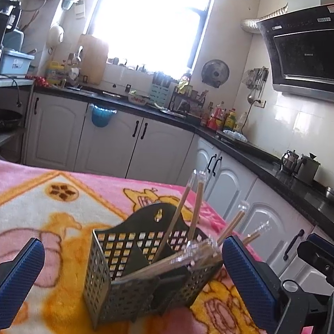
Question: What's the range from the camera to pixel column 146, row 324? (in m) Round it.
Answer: 0.25 m.

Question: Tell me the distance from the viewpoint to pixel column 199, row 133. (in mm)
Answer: 1572 mm.

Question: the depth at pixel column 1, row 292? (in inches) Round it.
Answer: 2 in.

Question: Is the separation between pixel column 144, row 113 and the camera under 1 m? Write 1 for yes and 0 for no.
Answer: 0

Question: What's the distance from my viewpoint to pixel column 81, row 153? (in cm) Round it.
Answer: 152 cm.

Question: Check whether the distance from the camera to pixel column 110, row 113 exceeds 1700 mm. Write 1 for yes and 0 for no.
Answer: 0

